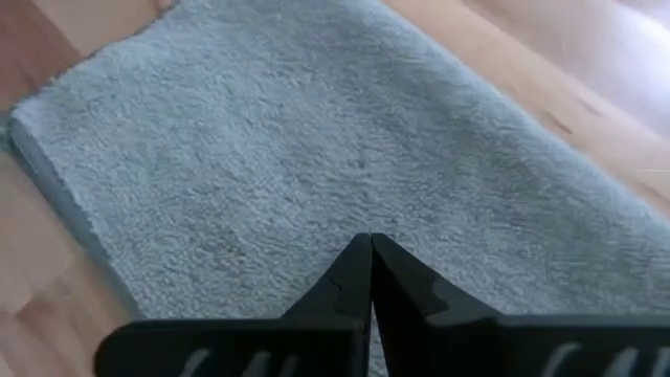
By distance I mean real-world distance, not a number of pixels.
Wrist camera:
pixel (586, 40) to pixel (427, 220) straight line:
106 millimeters
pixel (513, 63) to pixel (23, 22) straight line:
231 millimeters
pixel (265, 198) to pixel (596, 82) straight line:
139 millimeters
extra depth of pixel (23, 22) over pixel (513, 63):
24 millimeters
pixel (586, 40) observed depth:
141 millimeters
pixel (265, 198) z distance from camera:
126 millimeters
